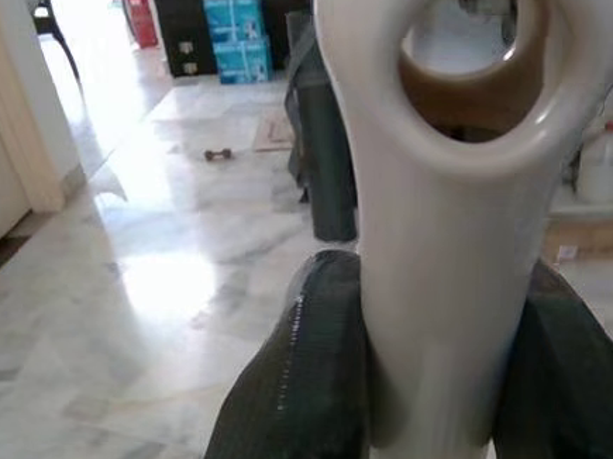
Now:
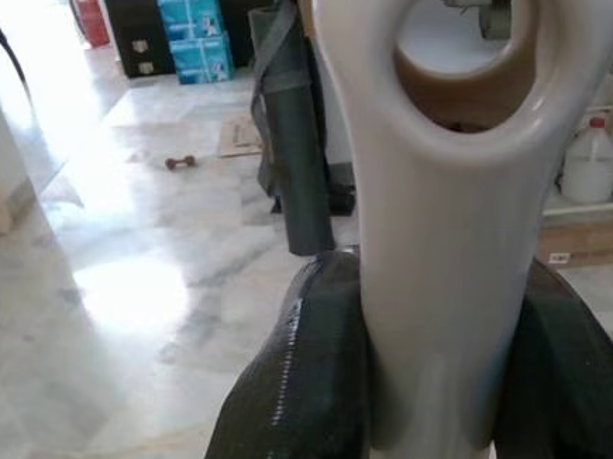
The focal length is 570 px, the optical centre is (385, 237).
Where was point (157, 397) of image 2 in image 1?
[187, 357]
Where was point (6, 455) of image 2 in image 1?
[54, 397]
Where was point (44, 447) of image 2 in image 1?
[87, 392]
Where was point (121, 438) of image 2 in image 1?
[155, 389]
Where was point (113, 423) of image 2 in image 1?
[148, 376]
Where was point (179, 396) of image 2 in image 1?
[207, 356]
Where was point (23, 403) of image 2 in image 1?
[70, 356]
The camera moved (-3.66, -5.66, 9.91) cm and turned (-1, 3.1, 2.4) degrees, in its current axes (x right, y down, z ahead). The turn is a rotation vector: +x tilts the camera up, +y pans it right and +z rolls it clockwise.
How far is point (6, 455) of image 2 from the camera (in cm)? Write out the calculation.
In image 1: (54, 397)
Lens distortion: small
With the camera's turn undone = (54, 397) rotated by (1, -3.1, -2.4) degrees = (20, 406)
Disparity in y = 406 - 455 = -49 px
Pixels from centre = 406 - 237 = 169 px
Depth = (focal length · move down - pixels from centre · move ahead) / disparity = (570 · (-5.66) - 169 · 9.91) / (-49) = (-3226.2 - 1674.79) / (-49) = -4900.99 / (-49) = 100.0 cm
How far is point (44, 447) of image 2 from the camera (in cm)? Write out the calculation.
In image 1: (87, 392)
Lens distortion: small
With the camera's turn undone = (87, 392) rotated by (1, -3.1, -2.4) degrees = (55, 399)
Disparity in y = 399 - 447 = -48 px
Pixels from centre = 399 - 237 = 162 px
Depth = (focal length · move down - pixels from centre · move ahead) / disparity = (570 · (-5.66) - 162 · 9.91) / (-48) = (-3226.2 - 1605.42) / (-48) = -4831.62 / (-48) = 100.7 cm
